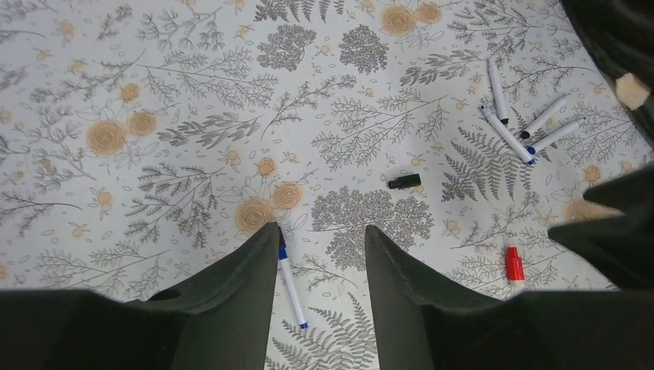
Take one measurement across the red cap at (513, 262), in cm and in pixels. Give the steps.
Real size ≈ 3.4 cm
Edge pixels: (512, 247), (516, 280)
Size in the image = sqrt((516 - 512)^2 + (280 - 247)^2) = 33 px
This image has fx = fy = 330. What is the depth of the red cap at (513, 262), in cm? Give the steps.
Distance = focal length * real size / size in the image = 330 * 3.4 / 33 = 34.0 cm
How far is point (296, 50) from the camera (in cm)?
38.4
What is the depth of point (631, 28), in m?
0.381
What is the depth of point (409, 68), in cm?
38.9
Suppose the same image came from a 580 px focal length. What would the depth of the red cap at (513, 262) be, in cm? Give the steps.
Distance = focal length * real size / size in the image = 580 * 3.4 / 33 = 59.8 cm
